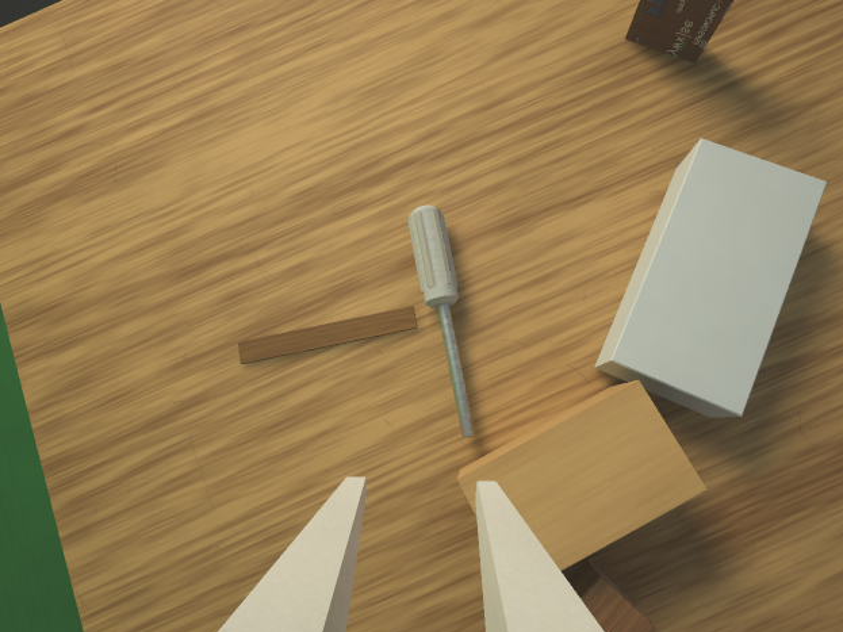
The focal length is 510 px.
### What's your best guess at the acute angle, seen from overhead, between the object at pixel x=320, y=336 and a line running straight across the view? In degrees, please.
roughly 11°

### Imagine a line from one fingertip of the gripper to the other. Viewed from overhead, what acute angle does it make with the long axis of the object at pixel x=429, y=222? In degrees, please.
roughly 77°

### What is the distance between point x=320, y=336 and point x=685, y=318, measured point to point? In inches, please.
roughly 8.3 inches

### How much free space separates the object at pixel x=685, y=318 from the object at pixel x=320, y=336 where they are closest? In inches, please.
roughly 4.3 inches

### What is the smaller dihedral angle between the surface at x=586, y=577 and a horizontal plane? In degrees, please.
roughly 90°

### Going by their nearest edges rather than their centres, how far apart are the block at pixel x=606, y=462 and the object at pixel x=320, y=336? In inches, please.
roughly 3.4 inches

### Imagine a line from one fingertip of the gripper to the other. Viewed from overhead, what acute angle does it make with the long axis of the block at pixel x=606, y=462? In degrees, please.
roughly 30°

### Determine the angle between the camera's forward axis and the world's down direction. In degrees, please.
roughly 13°

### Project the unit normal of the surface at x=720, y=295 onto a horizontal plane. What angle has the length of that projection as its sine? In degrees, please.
roughly 0°

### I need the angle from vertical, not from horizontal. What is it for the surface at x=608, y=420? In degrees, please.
roughly 90°

